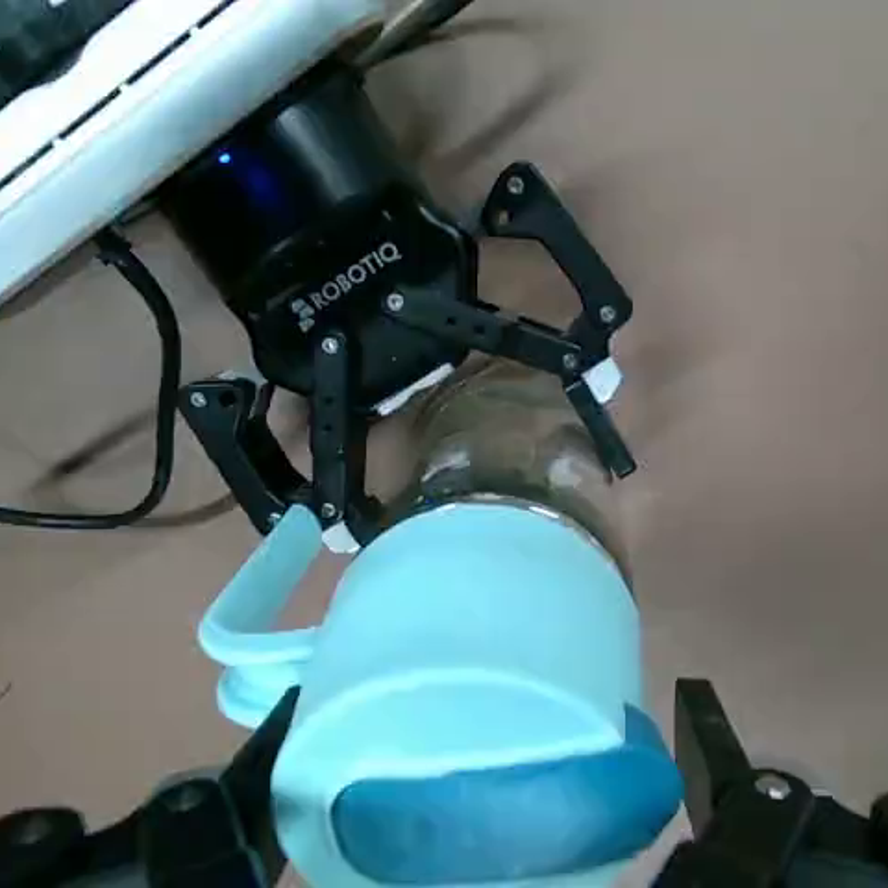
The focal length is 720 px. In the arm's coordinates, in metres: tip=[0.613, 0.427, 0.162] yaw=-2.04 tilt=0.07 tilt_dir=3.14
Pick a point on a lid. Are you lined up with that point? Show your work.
Lid: at (459, 715)
Spot straight below the gripper: (506, 698)
Error right in the image ≈ -0.006 m
Error up in the image ≈ 0.024 m (measured in the arm's xy plane; from this camera angle, the point appears below the landing spot)
Image right, in the arm's axes = (cos(yaw), sin(yaw)) = (cos(-2.04), sin(-2.04)) = (-0.452, -0.892)
Image up, in the arm's axes = (-sin(yaw), cos(yaw)) = (0.892, -0.452)
Move = error right × image right + error up × image up = -0.006 × (-0.452, -0.892) + 0.024 × (0.892, -0.452) = (0.024, -0.005) m
Goal = tip + move = (0.613, 0.427) + (0.024, -0.005) = (0.637, 0.422) m
Length of the move = √(0.024² + (-0.005)²) = 0.025 m
Lined up (within 0.02 m)? 0.025 ≥ 0.02, so no
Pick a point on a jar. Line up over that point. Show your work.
Jar: at (518, 454)
Spot straight below the gripper: (506, 698)
Error right in the image ≈ 0.003 m
Error up in the image ≈ 0.045 m
Image right, in the arm's axes = (cos(yaw), sin(yaw)) = (cos(-2.04), sin(-2.04)) = (-0.452, -0.892)
Image up, in the arm's axes = (-sin(yaw), cos(yaw)) = (0.892, -0.452)
Move = error right × image right + error up × image up = 0.003 × (-0.452, -0.892) + 0.045 × (0.892, -0.452) = (0.039, -0.023) m
Goal = tip + move = (0.613, 0.427) + (0.039, -0.023) = (0.652, 0.404) m
Length of the move = √(0.039² + (-0.023)²) = 0.045 m
Lined up before the move (within 0.02 m)? 0.045 ≥ 0.02, so no
